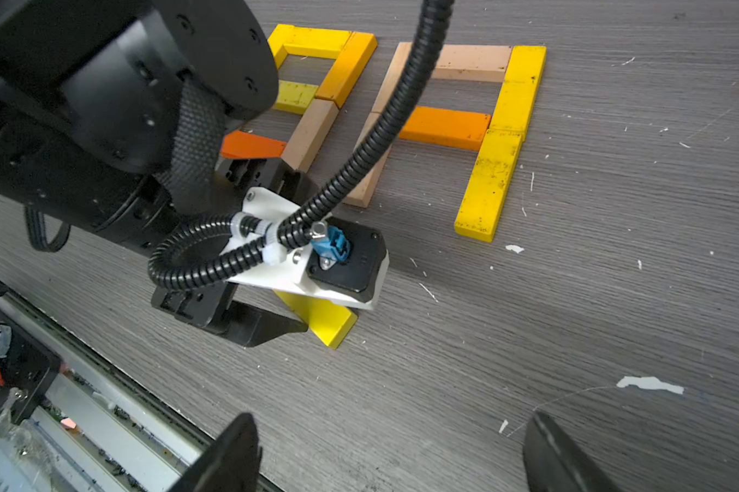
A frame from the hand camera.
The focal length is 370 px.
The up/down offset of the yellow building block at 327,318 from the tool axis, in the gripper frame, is 0.099 meters down.
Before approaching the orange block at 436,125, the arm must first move 0.029 meters to the right and 0.014 meters up.
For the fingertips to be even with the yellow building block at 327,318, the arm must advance 0.155 meters.
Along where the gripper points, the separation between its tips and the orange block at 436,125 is 0.261 meters.
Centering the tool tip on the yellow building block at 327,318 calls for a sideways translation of 0.057 meters to the left.
